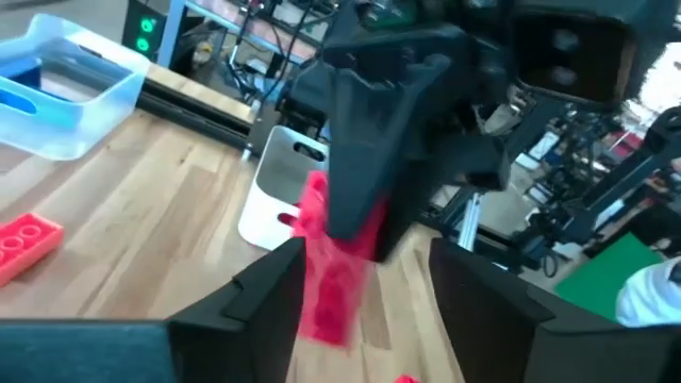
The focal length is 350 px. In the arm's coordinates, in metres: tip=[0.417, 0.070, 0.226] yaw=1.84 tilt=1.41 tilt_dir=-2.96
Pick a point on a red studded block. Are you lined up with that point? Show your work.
Red studded block: at (338, 265)
Where the gripper would land, going straight down: (318, 334)
Gap right in the image: about -0.001 m
Gap up in the image: about 0.019 m
Image right, in the arm's axes = (cos(yaw), sin(yaw)) = (cos(1.84), sin(1.84)) = (-0.266, 0.964)
Image up, in the arm's axes = (-sin(yaw), cos(yaw)) = (-0.964, -0.266)
Move = gap right * image right + gap up * image up = -0.001 * (-0.266, 0.964) + 0.019 * (-0.964, -0.266) = (-0.018, -0.006) m
New position = tip + move = (0.417, 0.070) + (-0.018, -0.006) = (0.399, 0.064) m
Length of the move = sqrt((-0.018)^2 + (-0.006)^2) = 0.019 m
Lined up (within 0.02 m)? 0.019 < 0.02, so yes
